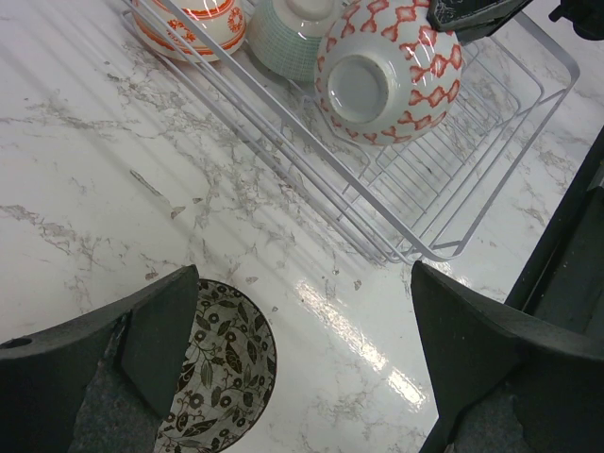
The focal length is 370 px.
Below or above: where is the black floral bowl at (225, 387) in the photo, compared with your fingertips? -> below
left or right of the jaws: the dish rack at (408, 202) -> right
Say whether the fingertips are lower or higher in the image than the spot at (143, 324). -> higher
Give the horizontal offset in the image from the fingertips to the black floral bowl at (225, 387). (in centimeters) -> 6.3 centimeters to the left
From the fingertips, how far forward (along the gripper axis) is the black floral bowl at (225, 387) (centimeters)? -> 0.7 centimeters
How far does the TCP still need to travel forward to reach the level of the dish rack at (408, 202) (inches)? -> 8.0 inches
